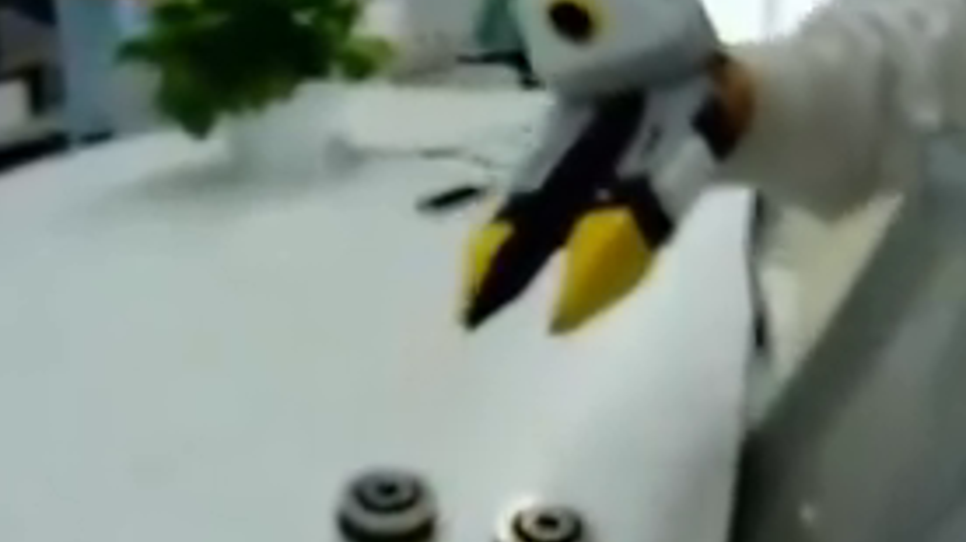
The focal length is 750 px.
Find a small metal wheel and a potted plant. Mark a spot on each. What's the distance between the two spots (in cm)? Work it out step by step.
Small metal wheel: at (383, 515), depth ≈ 29.7 cm
Potted plant: at (243, 43), depth ≈ 82.8 cm
Difference in the image plane ≈ 48.7 cm
Depth difference = 82.8 − 29.7 = 53.1 cm
Distance = √(difference in the image plane² + depth difference²) = √(48.7² + 53.1²) = 72.1 cm
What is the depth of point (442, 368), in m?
0.450
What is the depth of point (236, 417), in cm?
40.6
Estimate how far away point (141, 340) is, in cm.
49.9
